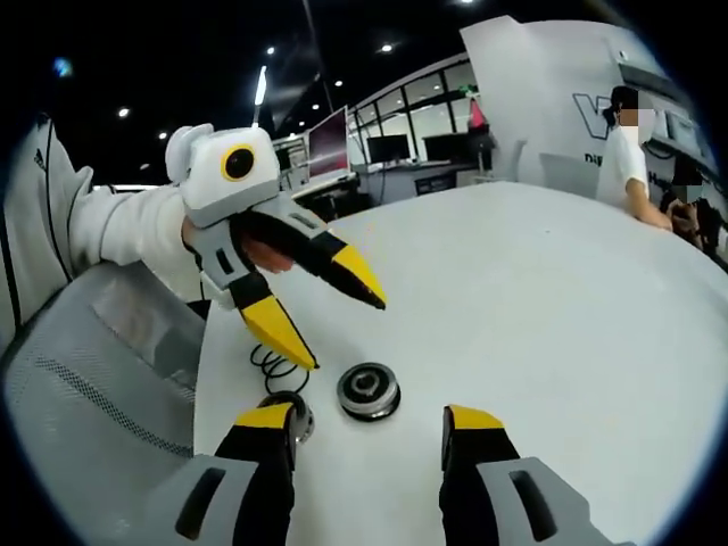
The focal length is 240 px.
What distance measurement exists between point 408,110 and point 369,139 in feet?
5.800

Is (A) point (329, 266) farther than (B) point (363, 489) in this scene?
Yes

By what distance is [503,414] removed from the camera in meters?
0.125

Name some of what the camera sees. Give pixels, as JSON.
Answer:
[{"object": "black rubber ring", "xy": [366, 390]}]

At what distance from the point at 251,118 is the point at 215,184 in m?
4.924

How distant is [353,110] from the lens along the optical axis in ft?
13.565

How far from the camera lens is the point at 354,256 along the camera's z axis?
6.42 inches

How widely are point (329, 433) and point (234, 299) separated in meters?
0.108

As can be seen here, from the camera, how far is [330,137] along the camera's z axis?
0.716m

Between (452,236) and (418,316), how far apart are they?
0.230 meters

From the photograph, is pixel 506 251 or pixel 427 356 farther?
pixel 506 251

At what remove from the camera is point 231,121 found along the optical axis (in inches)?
120.21

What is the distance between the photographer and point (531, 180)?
1508 millimetres

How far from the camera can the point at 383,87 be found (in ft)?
10.119

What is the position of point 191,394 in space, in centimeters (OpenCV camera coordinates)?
(-26.1, 15.4, 26.4)

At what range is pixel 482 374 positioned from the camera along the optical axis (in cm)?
15.7

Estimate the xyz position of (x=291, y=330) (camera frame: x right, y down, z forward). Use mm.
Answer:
(-42, 22, 128)

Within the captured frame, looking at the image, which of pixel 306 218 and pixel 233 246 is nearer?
pixel 233 246
